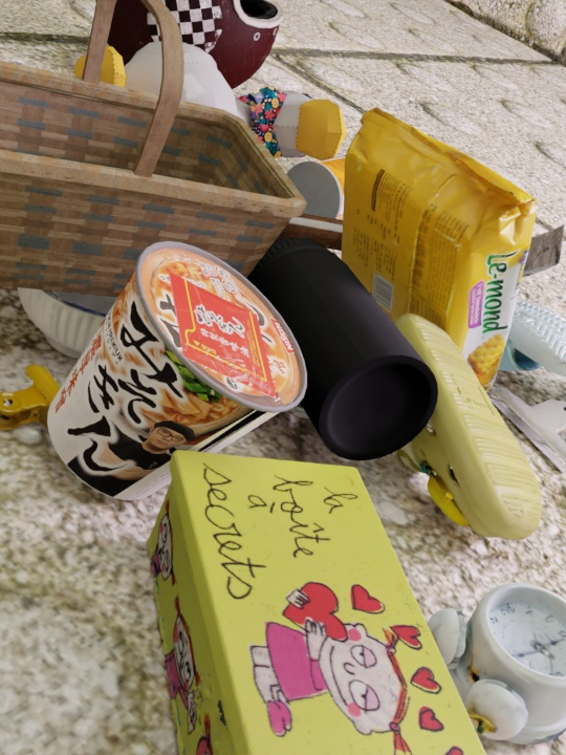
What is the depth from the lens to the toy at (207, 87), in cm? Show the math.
Edge pixels: (105, 47), (341, 146)
True span parallel to the image plane ≈ 25.8 cm
Span in the image = √((341 - 105)² + (146 - 47)²) = 256 px
Focal length ≈ 960 px
Depth = focal length · true span / span in the image = 960 · 25.8 / 256 = 96.8 cm
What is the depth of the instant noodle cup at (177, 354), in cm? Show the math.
Edge pixels: (245, 276), (110, 496)
True span parallel to the image plane ≈ 15.5 cm
Span in the image = √((245 - 110)² + (496 - 276)²) = 258 px
Depth = focal length · true span / span in the image = 960 · 15.5 / 258 = 57.7 cm
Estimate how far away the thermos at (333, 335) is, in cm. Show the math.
Edge pixels: (263, 257), (407, 444)
True span parallel to the image plane ≈ 17.4 cm
Span in the image = √((407 - 263)² + (444 - 257)²) = 236 px
Depth = focal length · true span / span in the image = 960 · 17.4 / 236 = 70.8 cm
